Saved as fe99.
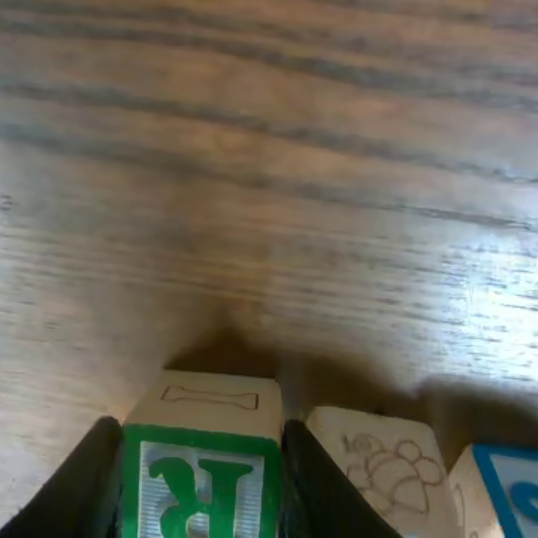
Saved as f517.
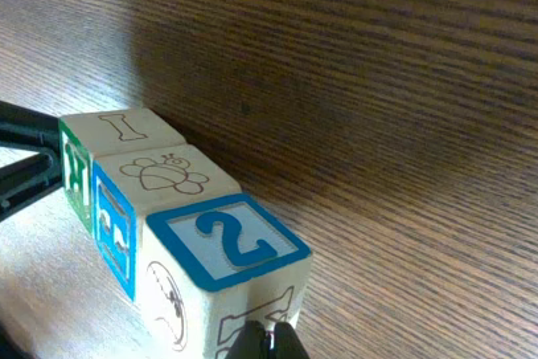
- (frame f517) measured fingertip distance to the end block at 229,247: 0.9 inches
